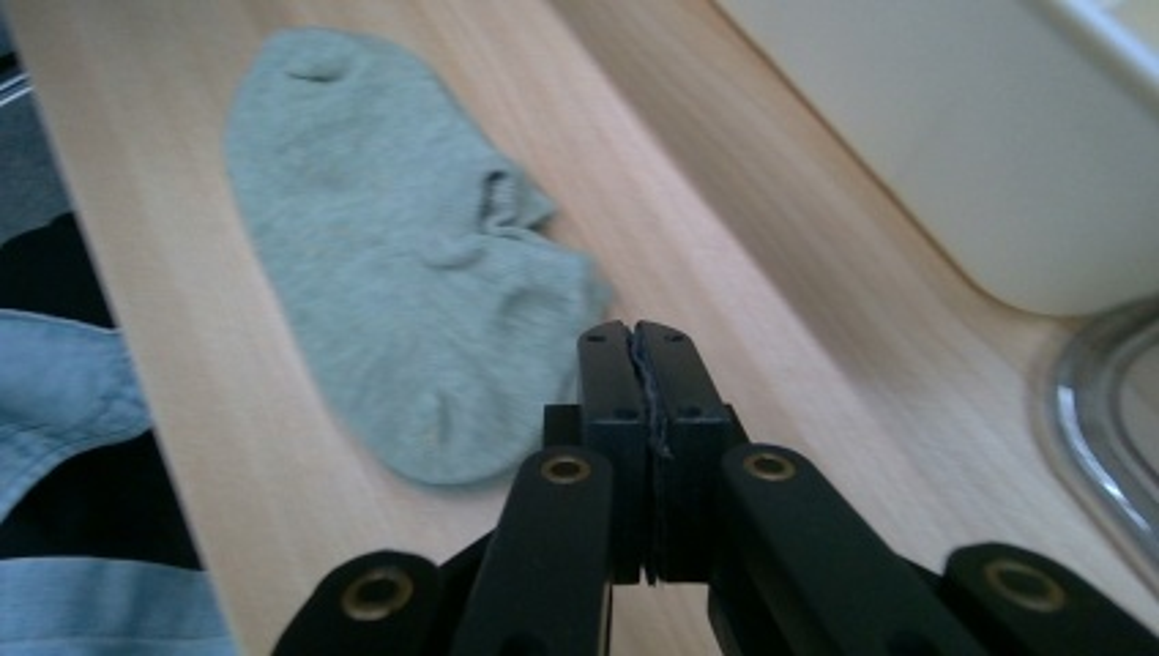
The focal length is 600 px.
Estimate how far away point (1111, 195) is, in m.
0.110
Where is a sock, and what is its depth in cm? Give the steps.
Pixel: (441, 307)
Edges: (297, 340), (501, 154)
Size in pixels = sqrt((501 - 297)**2 + (340 - 154)**2) = 276 px
Real size ~ 8.4 cm
Depth = focal length * real size / size in pixels = 600 * 8.4 / 276 = 18.3 cm
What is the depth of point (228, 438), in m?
0.173
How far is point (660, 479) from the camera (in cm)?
6.5
